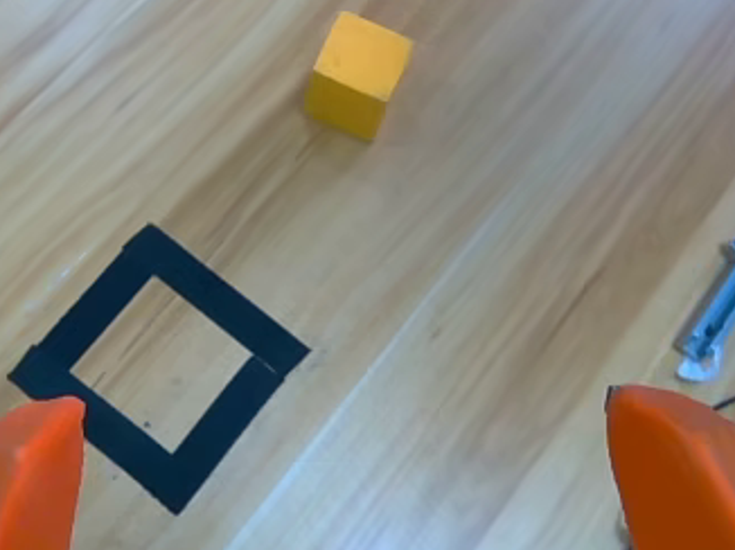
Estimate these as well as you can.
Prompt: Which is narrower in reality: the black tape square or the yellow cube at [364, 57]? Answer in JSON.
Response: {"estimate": "yellow cube"}

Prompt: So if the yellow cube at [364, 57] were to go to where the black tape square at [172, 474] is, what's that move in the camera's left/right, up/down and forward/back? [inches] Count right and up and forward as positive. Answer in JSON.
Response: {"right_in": -3.5, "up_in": -7.9, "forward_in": -0.7}

